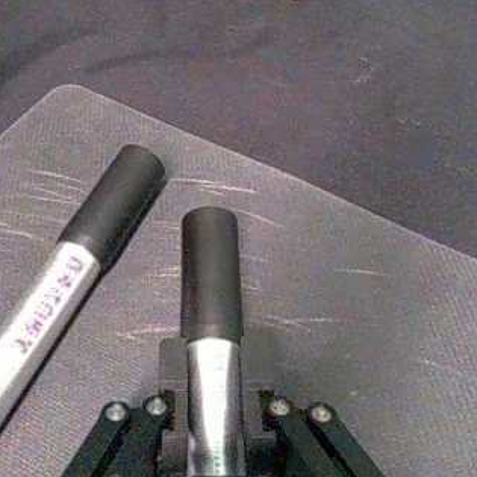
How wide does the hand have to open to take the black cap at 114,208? 2 cm
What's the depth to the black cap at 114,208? 20 cm
